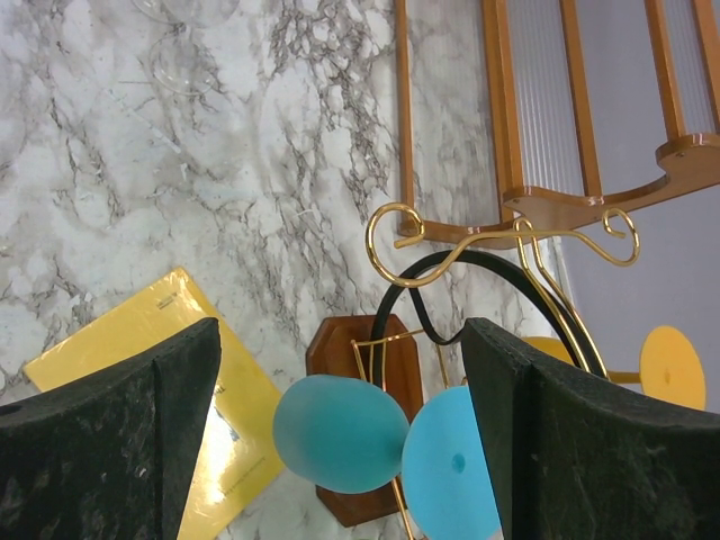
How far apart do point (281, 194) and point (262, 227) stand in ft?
0.155

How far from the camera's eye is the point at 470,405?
0.735ft

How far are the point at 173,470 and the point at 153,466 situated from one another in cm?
1.2

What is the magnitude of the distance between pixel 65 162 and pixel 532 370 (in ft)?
1.489

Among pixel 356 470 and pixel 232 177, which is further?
pixel 232 177

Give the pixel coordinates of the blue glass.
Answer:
(340,432)

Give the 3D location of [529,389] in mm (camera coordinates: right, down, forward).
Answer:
(36, 25, 95)

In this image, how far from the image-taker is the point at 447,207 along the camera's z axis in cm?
60.8

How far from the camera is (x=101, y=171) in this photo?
416mm

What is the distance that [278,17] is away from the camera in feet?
1.780

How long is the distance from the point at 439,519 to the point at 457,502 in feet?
0.046

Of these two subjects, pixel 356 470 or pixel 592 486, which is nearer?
pixel 592 486

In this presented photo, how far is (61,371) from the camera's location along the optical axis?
14.21 inches

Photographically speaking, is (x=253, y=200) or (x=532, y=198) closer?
(x=532, y=198)

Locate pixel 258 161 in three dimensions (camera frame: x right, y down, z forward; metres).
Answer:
(-0.116, -0.123, 0.493)

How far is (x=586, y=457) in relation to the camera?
0.235 ft

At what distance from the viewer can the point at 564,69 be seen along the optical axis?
0.541 m

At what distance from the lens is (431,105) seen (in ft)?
2.078
